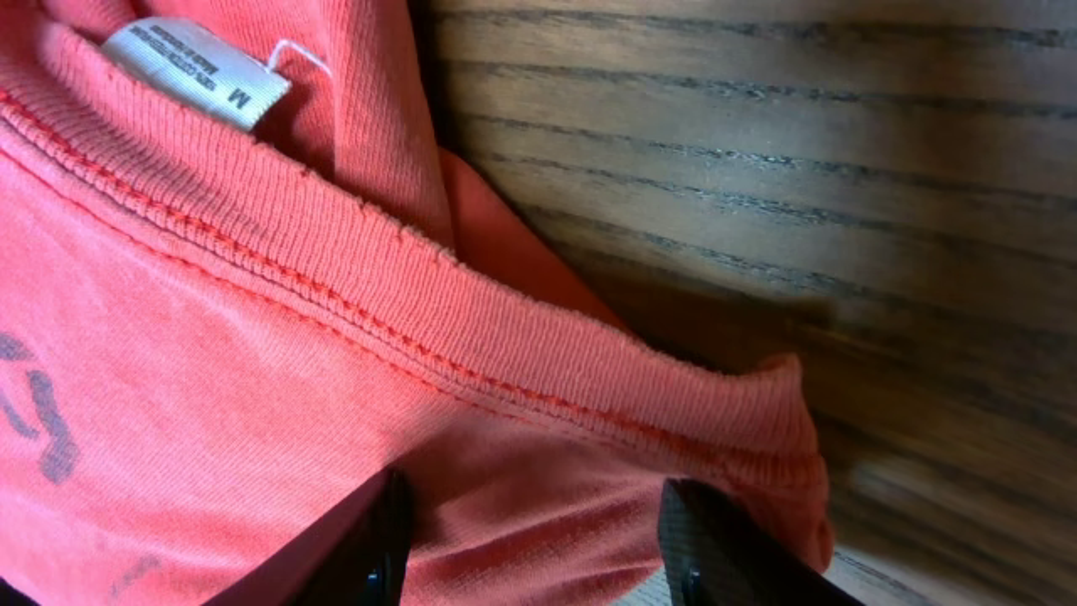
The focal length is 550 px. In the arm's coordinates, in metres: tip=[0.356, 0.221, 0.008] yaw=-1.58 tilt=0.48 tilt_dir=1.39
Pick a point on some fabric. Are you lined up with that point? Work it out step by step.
Fabric: at (297, 320)
Spot straight below the gripper: (532, 501)
Error right in the picture: about -0.034 m
Error up in the picture: about 0.033 m
Picture right, in the arm's axes = (cos(yaw), sin(yaw)) = (cos(-1.58), sin(-1.58)) = (-0.009, -1.000)
Picture up, in the arm's axes = (-sin(yaw), cos(yaw)) = (1.000, -0.009)
Move = error right * picture right + error up * picture up = -0.034 * (-0.009, -1.000) + 0.033 * (1.000, -0.009) = (0.033, 0.034) m
New position = tip + move = (0.356, 0.221) + (0.033, 0.034) = (0.389, 0.255) m
Distance to move = sqrt(0.033^2 + 0.034^2) = 0.047 m
Lined up (within 0.02 m)? 0.047 >= 0.02, so no
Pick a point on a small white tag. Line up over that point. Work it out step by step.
Small white tag: at (177, 58)
Spot straight below the gripper: (532, 501)
Error right in the picture: about -0.057 m
Error up in the picture: about 0.071 m
Picture right, in the arm's axes = (cos(yaw), sin(yaw)) = (cos(-1.58), sin(-1.58)) = (-0.009, -1.000)
Picture up, in the arm's axes = (-sin(yaw), cos(yaw)) = (1.000, -0.009)
Move = error right * picture right + error up * picture up = -0.057 * (-0.009, -1.000) + 0.071 * (1.000, -0.009) = (0.072, 0.056) m
New position = tip + move = (0.356, 0.221) + (0.072, 0.056) = (0.428, 0.277) m
Distance to move = sqrt(0.072^2 + 0.056^2) = 0.091 m
Lined up already (within 0.02 m)? 0.091 >= 0.02, so no
